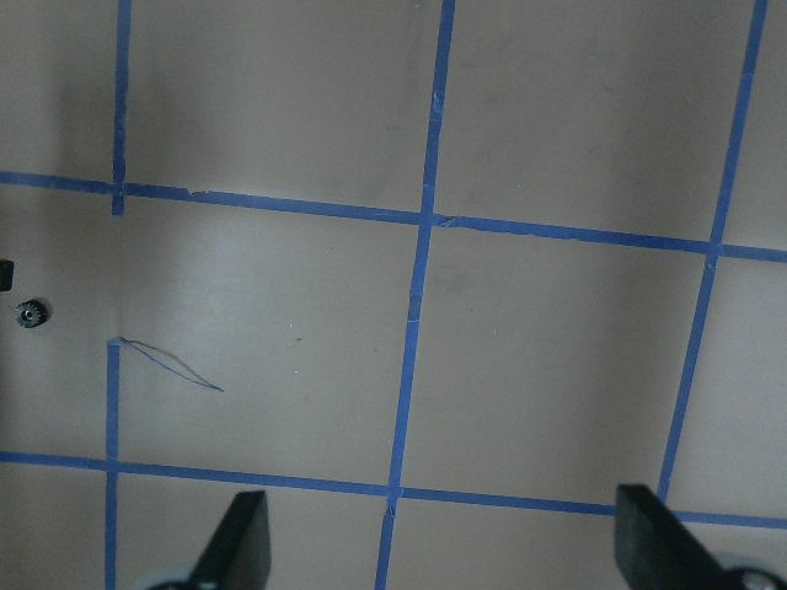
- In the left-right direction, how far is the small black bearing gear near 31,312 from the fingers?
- left by 30.9 cm
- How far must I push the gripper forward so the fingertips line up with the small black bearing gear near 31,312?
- 30.4 cm
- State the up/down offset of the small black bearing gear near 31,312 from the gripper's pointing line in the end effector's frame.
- up by 1.0 cm
